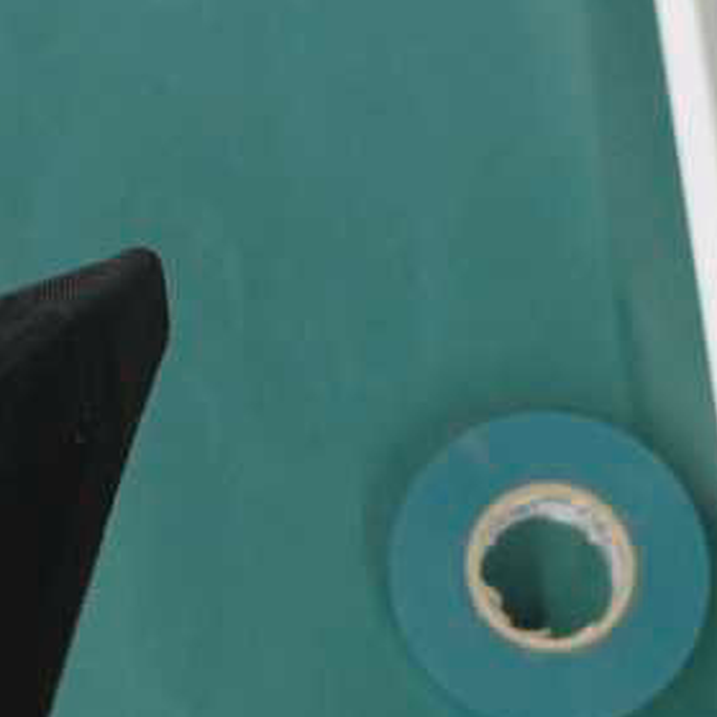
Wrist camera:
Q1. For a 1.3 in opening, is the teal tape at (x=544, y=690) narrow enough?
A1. no

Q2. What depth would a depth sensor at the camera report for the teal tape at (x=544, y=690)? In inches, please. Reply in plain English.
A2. About 13.9 in from the camera.

